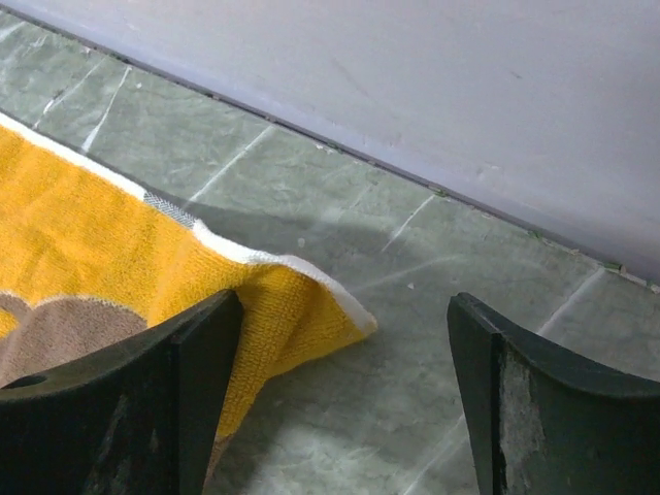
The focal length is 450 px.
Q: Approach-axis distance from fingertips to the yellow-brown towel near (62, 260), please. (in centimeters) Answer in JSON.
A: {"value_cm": 4.3}
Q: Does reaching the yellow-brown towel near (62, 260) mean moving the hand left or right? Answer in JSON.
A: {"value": "left"}
